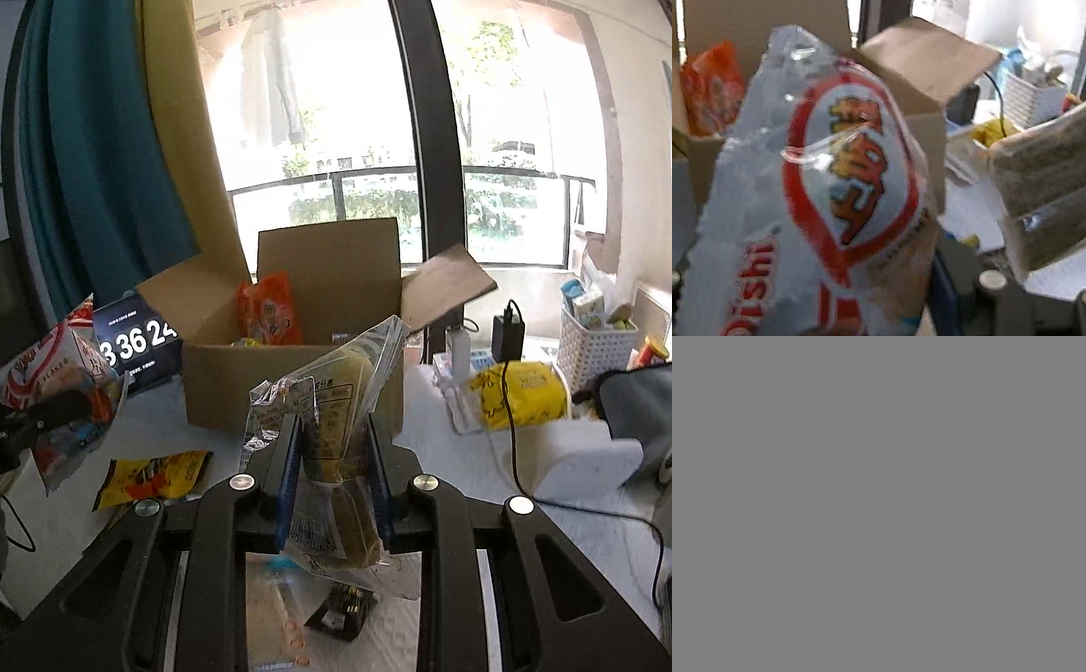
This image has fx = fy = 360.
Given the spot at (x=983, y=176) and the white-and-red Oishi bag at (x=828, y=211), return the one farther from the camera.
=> The spot at (x=983, y=176).
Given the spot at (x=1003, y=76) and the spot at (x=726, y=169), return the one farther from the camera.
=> The spot at (x=1003, y=76).
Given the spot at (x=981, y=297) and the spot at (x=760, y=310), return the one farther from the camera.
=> The spot at (x=981, y=297).
